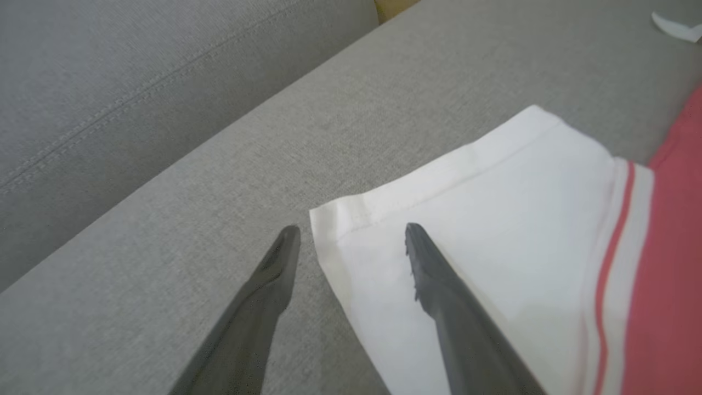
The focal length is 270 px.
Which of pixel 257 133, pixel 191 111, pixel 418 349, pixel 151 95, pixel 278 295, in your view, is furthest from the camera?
pixel 191 111

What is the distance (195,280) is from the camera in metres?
0.12

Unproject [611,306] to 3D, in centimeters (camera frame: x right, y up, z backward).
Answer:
(10.3, -3.9, -10.2)

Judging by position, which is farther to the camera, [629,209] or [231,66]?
[231,66]

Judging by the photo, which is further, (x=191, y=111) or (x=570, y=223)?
(x=191, y=111)

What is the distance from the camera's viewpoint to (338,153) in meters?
0.14

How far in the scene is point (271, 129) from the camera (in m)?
0.16

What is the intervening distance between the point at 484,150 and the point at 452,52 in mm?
89

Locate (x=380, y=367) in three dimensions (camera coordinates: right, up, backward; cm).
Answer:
(1.1, -5.8, -9.7)

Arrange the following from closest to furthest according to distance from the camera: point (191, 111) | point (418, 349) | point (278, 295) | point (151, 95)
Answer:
point (278, 295), point (418, 349), point (151, 95), point (191, 111)

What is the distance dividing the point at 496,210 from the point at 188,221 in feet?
0.49

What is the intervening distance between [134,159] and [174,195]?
13.2 cm

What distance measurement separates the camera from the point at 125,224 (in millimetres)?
142

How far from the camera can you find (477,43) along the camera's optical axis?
18.4cm

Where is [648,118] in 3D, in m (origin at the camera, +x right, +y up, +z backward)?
(0.171, 0.052, -0.145)

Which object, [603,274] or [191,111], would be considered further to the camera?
[191,111]

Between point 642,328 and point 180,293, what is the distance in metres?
0.19

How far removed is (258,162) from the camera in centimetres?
14.9

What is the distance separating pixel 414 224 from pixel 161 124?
25.8 cm

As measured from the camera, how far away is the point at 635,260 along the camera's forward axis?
4.25 inches

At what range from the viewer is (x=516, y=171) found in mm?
131

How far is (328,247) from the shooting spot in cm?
11.9

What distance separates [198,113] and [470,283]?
0.28 m
